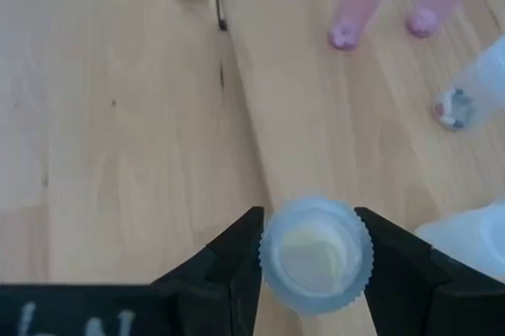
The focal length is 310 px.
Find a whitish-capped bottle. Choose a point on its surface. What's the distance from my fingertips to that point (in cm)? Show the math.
Where the fingertips would meet: pixel (310, 225), depth ≈ 10.9 cm
Whitish-capped bottle: pixel (312, 253), depth ≈ 8.1 cm
Ahead = object depth - fingertip depth = 8.1 - 10.9 = -2.8 cm
Right of the fingertips ≈ -0.2 cm
Down from the fingertips ≈ 0.3 cm
Distance = √(ahead² + right² + down²) = √((-2.8)² + (-0.2)² + 0.3²) = 2.8 cm
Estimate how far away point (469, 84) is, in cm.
19.3
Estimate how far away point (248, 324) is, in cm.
7.9
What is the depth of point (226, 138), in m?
0.250
